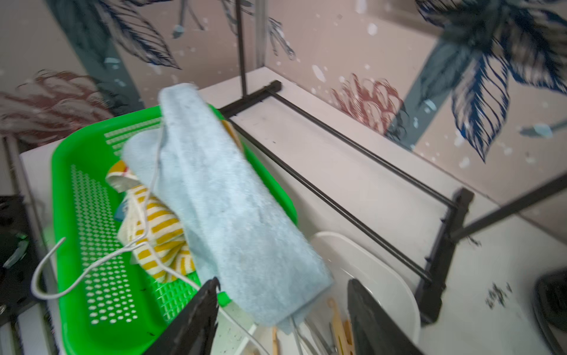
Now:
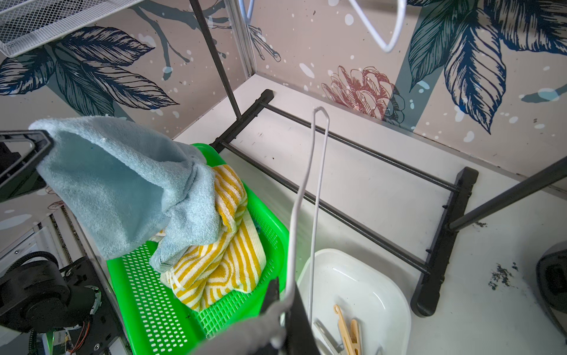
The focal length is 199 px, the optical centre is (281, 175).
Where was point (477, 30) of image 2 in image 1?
[490, 59]
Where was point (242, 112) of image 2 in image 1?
[248, 92]
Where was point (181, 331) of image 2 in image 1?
[131, 304]
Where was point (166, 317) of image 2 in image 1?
[116, 282]
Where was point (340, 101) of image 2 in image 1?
[345, 110]
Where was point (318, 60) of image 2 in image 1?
[333, 64]
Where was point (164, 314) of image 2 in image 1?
[113, 278]
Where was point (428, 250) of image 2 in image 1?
[427, 259]
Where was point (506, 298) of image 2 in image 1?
[503, 318]
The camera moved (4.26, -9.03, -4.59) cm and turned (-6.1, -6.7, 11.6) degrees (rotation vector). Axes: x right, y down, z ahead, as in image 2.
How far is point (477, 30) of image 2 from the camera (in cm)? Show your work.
In image 1: (490, 59)
Lens distortion: small, but non-square pixels can throw off triangulation
Estimated depth: about 36.5 cm
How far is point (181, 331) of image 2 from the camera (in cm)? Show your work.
In image 1: (131, 304)
Lens distortion: small, but non-square pixels can throw off triangulation
Estimated depth: about 34.4 cm
